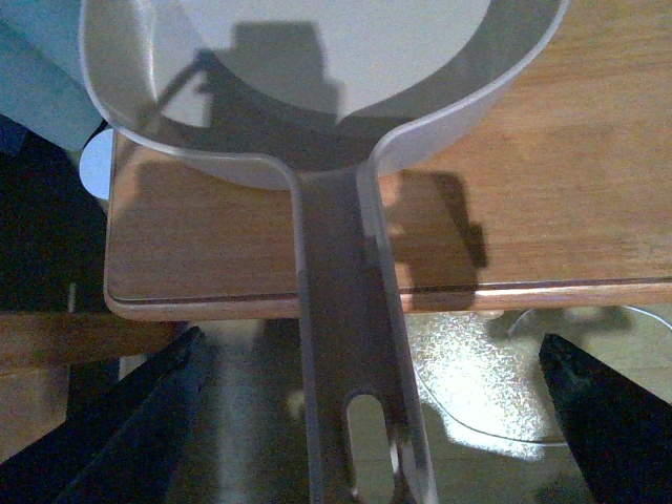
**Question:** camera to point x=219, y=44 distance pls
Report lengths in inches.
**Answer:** The depth is 9.0 inches.

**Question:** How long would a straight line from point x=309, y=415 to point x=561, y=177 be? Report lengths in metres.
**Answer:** I get 0.167 metres.

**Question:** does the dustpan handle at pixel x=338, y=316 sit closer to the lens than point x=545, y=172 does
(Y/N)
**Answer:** Y

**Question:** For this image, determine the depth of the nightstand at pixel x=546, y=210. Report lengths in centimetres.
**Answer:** I'd estimate 19.9 centimetres.

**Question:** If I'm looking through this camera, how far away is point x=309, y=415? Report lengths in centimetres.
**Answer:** It's roughly 11.1 centimetres from the lens.

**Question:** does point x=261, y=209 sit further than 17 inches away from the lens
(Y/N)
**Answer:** N

